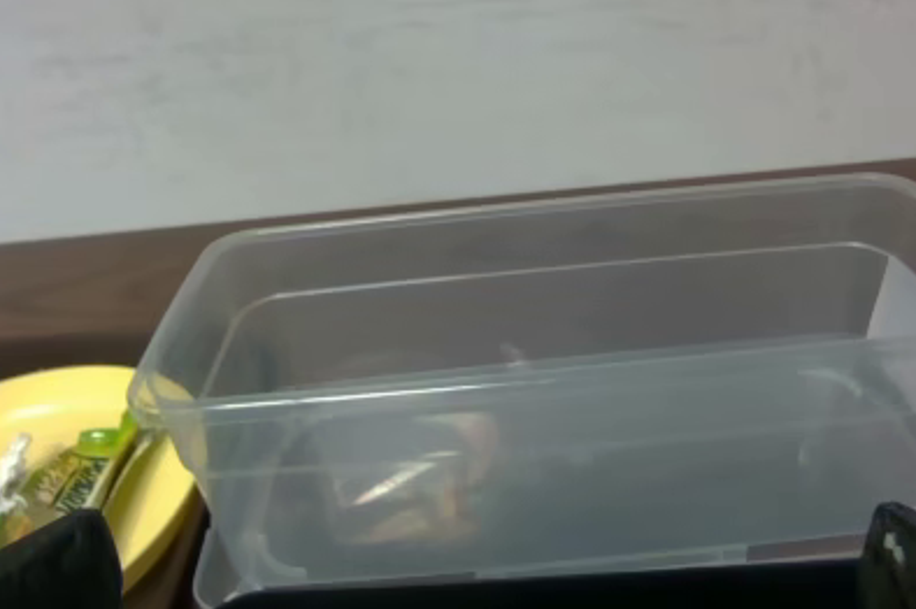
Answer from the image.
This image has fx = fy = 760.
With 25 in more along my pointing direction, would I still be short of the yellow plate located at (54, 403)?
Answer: no
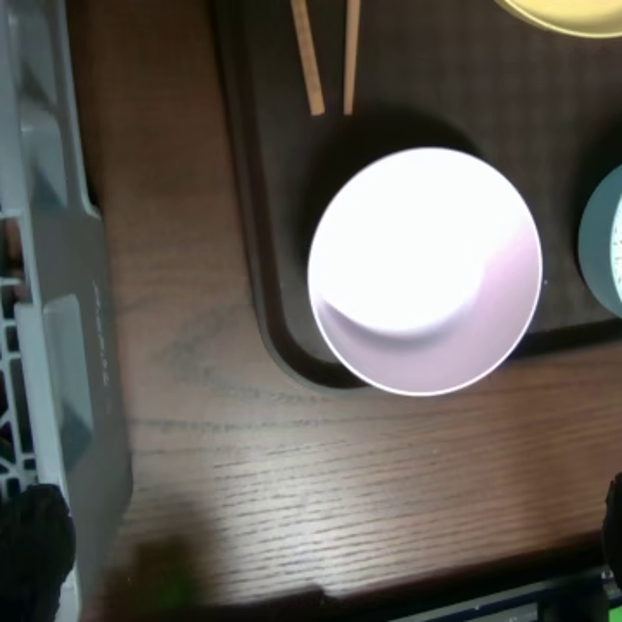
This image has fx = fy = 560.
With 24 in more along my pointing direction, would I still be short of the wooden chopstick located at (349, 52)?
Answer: no
